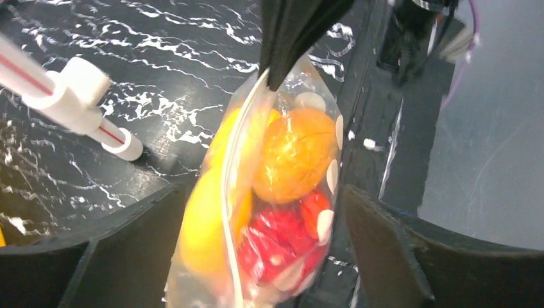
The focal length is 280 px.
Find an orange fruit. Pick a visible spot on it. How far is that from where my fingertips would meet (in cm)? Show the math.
Where the fingertips would meet: at (262, 189), depth ≈ 14.9 cm
Orange fruit: at (295, 154), depth ≈ 20.2 cm
Forward = object depth - fingertip depth = 20.2 - 14.9 = 5.3 cm
Right of the fingertips ≈ 2.3 cm
Down from the fingertips ≈ -1.9 cm
Total distance = √(forward² + right² + down²) = √(5.3² + 2.3² + (-1.9)²) = 6.1 cm
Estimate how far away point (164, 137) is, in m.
0.400
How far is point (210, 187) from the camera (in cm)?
18.8
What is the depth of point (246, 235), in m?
0.200
